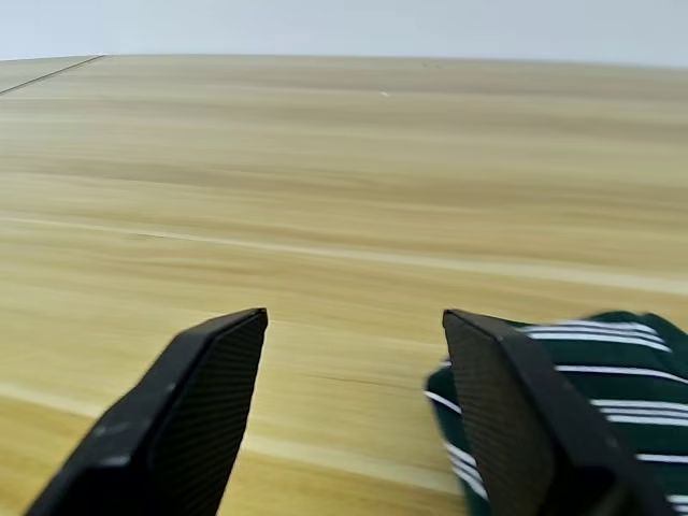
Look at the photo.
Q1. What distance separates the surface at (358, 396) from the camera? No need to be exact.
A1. About 16 cm.

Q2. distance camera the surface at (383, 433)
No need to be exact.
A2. About 15 cm.

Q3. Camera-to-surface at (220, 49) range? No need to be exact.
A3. About 58 cm.

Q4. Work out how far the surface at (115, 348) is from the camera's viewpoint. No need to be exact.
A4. About 18 cm.

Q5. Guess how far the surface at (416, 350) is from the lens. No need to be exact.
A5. About 18 cm.

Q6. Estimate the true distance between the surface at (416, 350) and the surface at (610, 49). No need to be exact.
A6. About 59 cm.

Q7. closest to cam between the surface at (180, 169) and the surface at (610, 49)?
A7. The surface at (180, 169).

